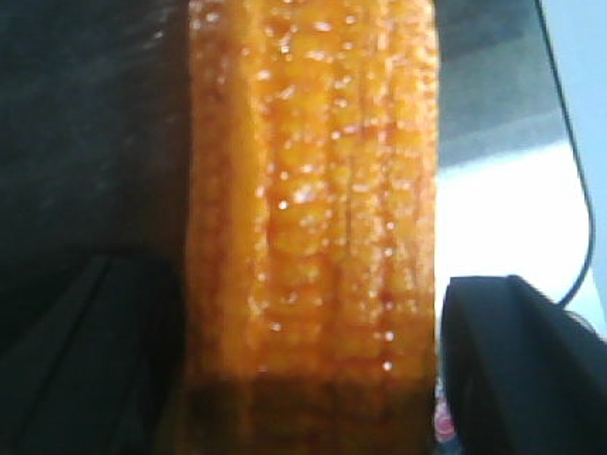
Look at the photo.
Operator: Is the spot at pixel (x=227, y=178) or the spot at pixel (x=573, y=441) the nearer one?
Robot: The spot at pixel (x=573, y=441)
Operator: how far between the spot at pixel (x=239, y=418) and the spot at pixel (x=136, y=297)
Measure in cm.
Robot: 2.3 cm
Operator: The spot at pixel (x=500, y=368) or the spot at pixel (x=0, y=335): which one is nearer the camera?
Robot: The spot at pixel (x=500, y=368)
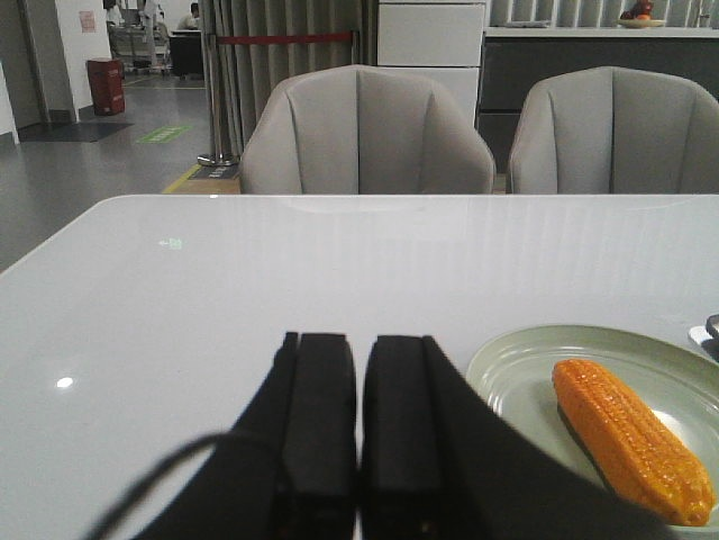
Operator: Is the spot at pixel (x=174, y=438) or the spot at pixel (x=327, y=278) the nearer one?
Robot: The spot at pixel (x=174, y=438)
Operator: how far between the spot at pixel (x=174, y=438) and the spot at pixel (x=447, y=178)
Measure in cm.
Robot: 80.8 cm
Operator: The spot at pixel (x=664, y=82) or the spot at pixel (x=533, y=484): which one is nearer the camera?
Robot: The spot at pixel (x=533, y=484)
